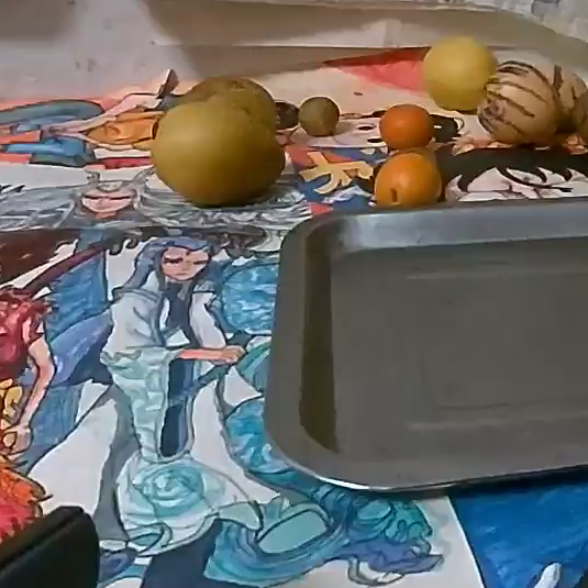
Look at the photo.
If someone accidentally deleted half the image and the striped melon survived, which half went, left or right?
left
Which side should I shove the striped melon from, left or right, so it slides out of the frame across the closer side edge?
left
